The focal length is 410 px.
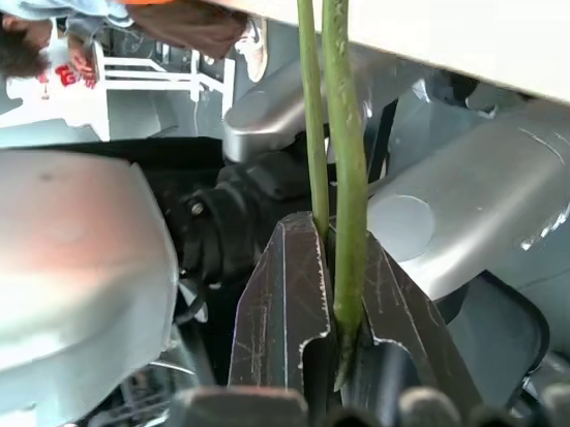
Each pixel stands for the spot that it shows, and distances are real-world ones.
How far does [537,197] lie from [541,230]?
0.036 metres

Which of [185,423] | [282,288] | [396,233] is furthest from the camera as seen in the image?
[396,233]

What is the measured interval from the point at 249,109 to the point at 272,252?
1.131ft

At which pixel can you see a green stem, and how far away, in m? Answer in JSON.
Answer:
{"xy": [348, 162], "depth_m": 0.063}

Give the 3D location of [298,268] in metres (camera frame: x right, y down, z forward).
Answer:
(0.002, 0.009, 0.069)

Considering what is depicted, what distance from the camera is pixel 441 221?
0.920 ft

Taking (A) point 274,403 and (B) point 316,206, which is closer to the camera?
(A) point 274,403

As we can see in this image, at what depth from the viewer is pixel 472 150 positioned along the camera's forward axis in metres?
0.312

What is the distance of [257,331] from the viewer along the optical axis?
6.1 centimetres

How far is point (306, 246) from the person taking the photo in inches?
2.90

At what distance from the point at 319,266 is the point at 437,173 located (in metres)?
0.262

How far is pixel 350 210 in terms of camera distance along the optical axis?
0.064 meters

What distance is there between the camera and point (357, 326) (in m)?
0.065

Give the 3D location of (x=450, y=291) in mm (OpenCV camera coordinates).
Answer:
(119, 56, 293)

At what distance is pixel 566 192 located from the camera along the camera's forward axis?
1.030 ft

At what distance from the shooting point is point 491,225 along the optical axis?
28.2 centimetres

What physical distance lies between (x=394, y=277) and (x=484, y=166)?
0.268 metres

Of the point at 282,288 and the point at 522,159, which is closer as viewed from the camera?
the point at 282,288
